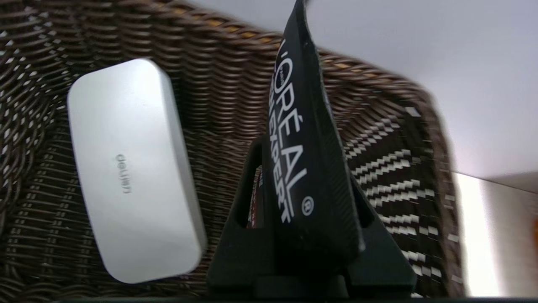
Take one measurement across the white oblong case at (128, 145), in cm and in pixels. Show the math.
Real span ≈ 12.9 cm
Endpoints: (110, 66), (159, 279)
Apparent span = √((159 − 110)² + (279 − 66)²) = 219 px
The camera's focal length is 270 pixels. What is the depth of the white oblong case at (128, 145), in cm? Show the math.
Depth = focal length × real span / apparent span = 270 × 12.9 / 219 = 15.9 cm
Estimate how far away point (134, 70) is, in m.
0.16
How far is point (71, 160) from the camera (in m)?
0.20
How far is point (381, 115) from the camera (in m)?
0.20
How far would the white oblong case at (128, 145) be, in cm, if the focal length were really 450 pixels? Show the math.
Depth = focal length × real span / apparent span = 450 × 12.9 / 219 = 26.5 cm
